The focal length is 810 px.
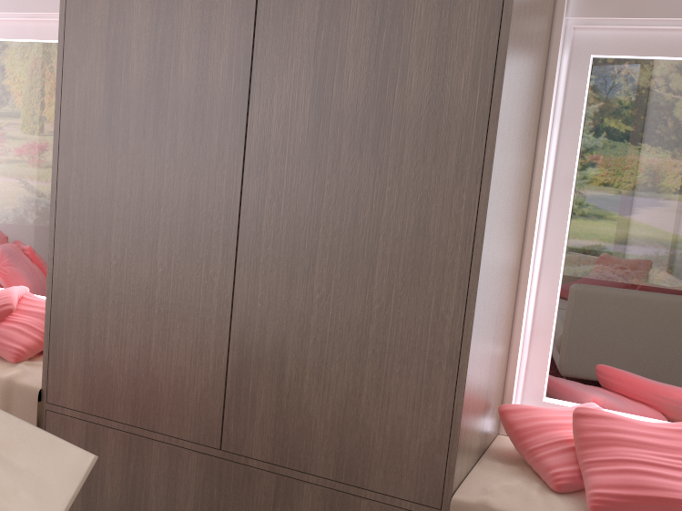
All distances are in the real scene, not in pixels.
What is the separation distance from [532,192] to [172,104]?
115 centimetres

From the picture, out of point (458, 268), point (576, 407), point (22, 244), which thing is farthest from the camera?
point (22, 244)

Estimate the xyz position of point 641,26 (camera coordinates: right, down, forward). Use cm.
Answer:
(90, -69, 250)

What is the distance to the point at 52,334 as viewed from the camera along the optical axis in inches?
103

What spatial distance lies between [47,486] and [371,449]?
3.06 feet

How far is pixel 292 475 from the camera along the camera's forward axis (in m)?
2.31

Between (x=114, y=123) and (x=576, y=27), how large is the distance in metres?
1.47

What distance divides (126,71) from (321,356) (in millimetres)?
1047

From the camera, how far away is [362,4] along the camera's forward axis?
2.13m

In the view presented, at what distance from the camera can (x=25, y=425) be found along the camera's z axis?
167 centimetres

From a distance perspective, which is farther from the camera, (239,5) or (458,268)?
(239,5)

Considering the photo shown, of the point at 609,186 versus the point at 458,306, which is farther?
the point at 609,186

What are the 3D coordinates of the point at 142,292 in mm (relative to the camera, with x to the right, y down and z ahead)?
(-613, 115, 2461)

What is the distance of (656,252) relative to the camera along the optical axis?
2582 millimetres

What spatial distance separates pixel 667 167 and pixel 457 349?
981 mm

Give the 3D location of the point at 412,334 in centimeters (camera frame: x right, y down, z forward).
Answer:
(19, 21, 214)

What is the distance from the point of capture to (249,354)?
233cm

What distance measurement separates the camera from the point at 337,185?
7.19 feet

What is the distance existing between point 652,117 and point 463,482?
49.6 inches

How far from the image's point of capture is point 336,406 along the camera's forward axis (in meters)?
2.24

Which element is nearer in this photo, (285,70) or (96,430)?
(285,70)

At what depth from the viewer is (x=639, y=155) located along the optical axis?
2.58m

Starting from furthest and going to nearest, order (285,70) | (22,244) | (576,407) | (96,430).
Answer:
(22,244) > (96,430) > (576,407) > (285,70)
